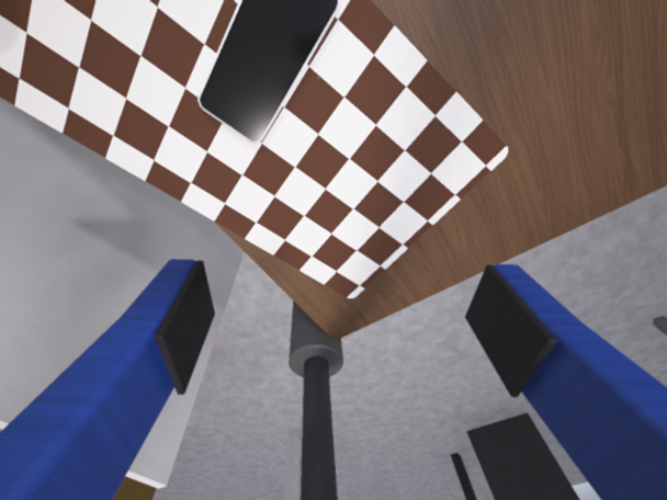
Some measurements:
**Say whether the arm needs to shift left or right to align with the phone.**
From the hand's current position, the phone is to the left.

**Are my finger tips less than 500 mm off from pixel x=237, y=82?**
Yes.

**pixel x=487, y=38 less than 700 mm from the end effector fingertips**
Yes.

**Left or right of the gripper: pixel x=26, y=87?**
In the photo, pixel x=26, y=87 is found to the left of the gripper.

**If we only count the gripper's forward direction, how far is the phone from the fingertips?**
Along where the gripper points, the separation between its tips and the phone is 252 mm.

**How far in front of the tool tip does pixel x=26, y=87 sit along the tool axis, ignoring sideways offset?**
Pixel x=26, y=87 lies ahead of the gripper tips, along the gripper axis, by 259 mm.

